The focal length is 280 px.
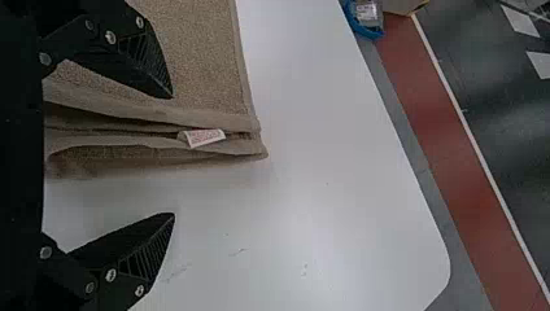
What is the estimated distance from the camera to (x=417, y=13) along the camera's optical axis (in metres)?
2.792

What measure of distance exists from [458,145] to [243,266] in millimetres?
2588

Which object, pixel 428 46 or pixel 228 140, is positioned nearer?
pixel 228 140

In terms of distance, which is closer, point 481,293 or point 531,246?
point 481,293

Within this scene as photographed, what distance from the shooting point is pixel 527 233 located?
96.88 inches

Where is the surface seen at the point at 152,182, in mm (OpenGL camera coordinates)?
(-92, -20, -204)

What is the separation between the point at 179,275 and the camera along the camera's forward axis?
192 millimetres

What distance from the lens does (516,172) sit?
110.97 inches

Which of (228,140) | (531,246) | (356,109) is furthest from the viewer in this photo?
(531,246)

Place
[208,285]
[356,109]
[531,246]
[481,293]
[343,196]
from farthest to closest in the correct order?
[531,246] → [481,293] → [356,109] → [343,196] → [208,285]

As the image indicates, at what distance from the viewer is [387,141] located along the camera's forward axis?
0.371 metres

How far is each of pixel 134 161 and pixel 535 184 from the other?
3979 millimetres

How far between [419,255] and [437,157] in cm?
200.6

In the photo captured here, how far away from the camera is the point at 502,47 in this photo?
414.9 centimetres

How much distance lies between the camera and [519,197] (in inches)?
104.25

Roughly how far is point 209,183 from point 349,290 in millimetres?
164

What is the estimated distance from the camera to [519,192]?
8.819 ft

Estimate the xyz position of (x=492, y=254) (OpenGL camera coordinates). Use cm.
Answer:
(154.9, -73.0, -202.7)

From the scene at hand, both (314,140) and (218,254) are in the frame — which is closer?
(218,254)

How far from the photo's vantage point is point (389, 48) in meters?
2.226

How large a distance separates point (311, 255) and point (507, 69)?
16.371 ft

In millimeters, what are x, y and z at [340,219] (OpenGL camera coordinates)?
(62, -66, -285)

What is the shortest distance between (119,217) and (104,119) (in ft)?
0.215
